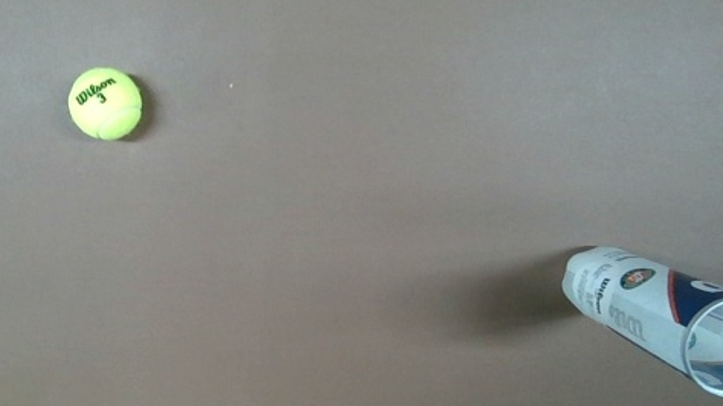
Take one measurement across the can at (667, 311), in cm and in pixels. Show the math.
Real size: about 6.9 cm
Edges: (653, 354), (681, 274)
Size in pixels = sqrt((681 - 653)^2 + (354 - 274)^2) = 85 px
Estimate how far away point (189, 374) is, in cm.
66.1
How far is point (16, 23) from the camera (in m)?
0.60
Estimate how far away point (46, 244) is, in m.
0.64
